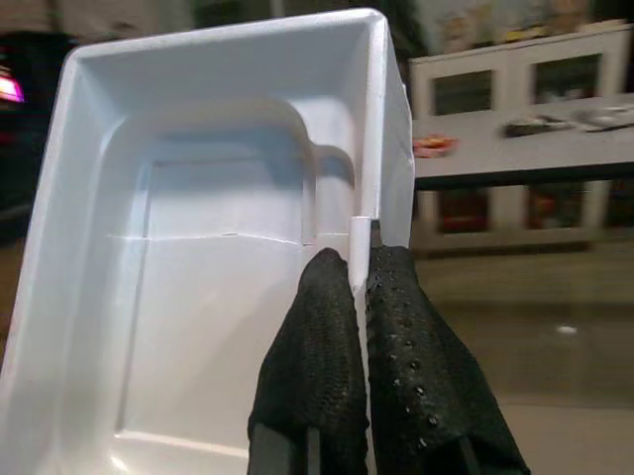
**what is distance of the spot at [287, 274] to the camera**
approximately 4.9 inches

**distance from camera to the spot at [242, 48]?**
approximately 4.5 inches

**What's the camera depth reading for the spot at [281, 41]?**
approximately 4.4 inches

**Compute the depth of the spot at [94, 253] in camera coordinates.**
approximately 5.3 inches

